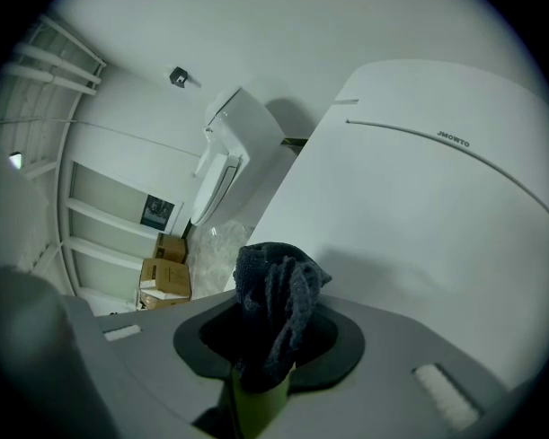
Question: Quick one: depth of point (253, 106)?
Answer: That's 18.5 inches.

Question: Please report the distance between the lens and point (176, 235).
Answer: Looks like 90.0 inches.

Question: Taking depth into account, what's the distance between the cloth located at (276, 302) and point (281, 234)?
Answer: I'd say 4.2 inches.

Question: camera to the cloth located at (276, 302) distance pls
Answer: It's about 2.8 inches away.

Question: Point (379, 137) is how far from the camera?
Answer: About 4.5 inches from the camera.

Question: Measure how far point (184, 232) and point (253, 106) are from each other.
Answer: Roughly 100.2 inches.

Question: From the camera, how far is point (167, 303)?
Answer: Somewhere near 45.2 inches.

